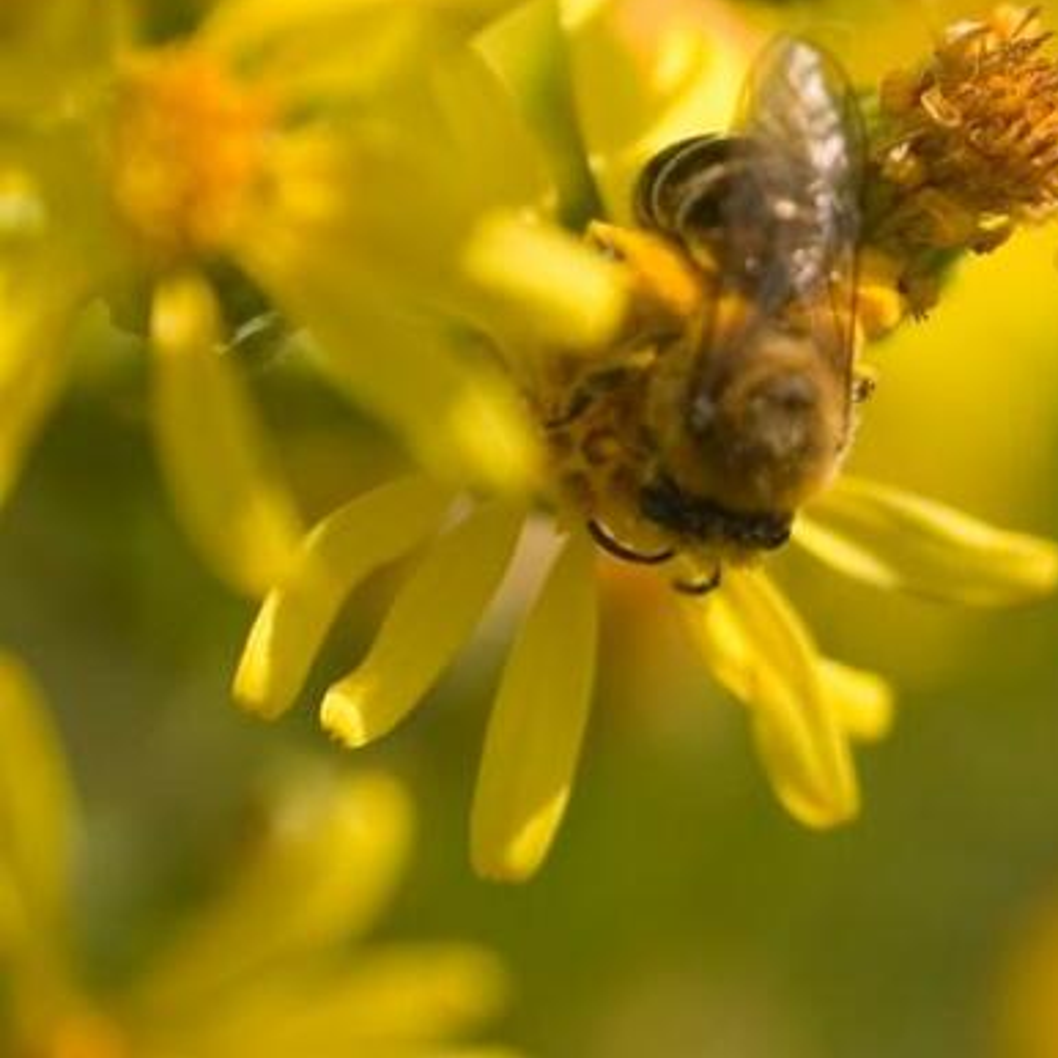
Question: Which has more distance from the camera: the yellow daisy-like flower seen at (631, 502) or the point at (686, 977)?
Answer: point at (686, 977)

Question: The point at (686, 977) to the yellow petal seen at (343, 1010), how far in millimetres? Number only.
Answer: 13

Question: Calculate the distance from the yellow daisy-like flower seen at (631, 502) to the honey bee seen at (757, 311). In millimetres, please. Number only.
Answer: 6

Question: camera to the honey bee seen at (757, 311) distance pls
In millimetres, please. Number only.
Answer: 125

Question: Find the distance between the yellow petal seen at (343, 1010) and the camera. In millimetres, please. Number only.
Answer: 143

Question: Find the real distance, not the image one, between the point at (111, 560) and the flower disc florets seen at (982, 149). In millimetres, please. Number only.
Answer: 25

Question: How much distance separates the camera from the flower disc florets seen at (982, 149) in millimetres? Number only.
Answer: 127

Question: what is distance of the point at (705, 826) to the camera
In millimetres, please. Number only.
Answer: 150

